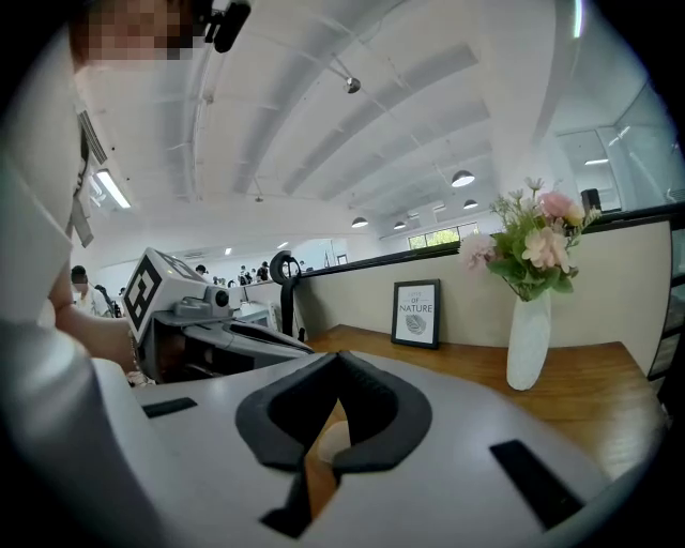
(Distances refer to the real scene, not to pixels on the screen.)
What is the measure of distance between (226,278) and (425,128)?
590.8cm

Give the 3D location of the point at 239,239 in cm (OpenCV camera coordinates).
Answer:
(-254.7, -79.9, 365.1)

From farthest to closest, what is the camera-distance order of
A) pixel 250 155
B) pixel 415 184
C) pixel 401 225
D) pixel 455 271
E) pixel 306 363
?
pixel 401 225 → pixel 415 184 → pixel 250 155 → pixel 455 271 → pixel 306 363

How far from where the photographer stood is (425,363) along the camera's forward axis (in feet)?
1.14

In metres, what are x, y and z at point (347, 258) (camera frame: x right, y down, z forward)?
(0.219, -0.400, 5.156)

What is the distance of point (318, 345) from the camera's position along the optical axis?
0.59 metres

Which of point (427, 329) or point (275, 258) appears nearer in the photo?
point (427, 329)

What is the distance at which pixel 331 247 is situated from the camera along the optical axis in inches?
205.10

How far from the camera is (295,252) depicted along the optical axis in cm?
464.5

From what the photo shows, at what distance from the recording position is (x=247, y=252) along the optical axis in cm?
407.6

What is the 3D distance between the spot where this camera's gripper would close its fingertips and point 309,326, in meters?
0.94

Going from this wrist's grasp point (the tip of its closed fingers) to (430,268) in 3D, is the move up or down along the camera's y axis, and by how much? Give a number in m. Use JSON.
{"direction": "up", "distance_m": 0.061}

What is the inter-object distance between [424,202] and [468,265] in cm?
597.4

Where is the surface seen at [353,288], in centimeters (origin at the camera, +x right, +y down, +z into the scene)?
(5.7, 7.6, 69.1)

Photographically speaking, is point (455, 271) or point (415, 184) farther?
point (415, 184)

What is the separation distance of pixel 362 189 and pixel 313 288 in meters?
4.57

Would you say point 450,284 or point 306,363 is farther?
point 450,284

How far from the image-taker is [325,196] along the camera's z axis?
15.346 ft

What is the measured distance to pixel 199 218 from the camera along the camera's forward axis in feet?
10.14

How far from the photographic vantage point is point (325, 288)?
83.6cm

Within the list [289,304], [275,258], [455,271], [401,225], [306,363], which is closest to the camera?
[306,363]

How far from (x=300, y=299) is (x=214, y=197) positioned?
4173mm

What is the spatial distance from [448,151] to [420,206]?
2.38m

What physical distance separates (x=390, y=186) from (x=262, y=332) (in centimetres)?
530.1

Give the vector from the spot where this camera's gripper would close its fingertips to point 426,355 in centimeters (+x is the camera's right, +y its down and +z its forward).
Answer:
(23.9, 17.6, 27.0)

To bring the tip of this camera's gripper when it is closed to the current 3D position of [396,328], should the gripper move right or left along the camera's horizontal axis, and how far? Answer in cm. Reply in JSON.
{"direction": "right", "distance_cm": 18.8}

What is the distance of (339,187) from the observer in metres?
4.42
